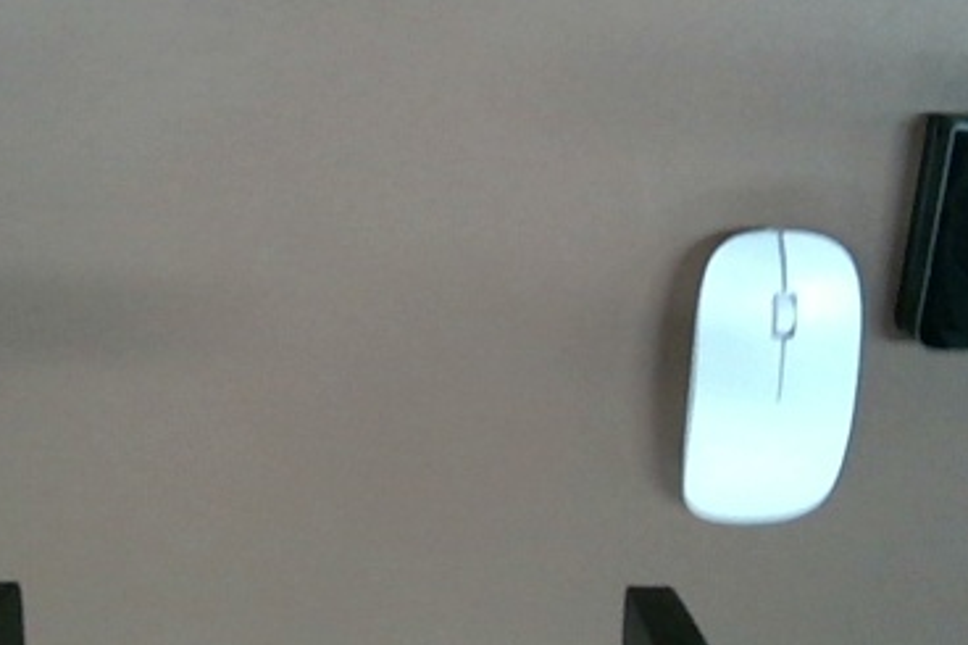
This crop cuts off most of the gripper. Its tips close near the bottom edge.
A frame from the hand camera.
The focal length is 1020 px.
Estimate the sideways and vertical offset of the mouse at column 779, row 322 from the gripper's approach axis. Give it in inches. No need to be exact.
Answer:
right by 6, up by 1
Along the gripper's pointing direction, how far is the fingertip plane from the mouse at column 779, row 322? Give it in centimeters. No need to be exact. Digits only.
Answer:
18
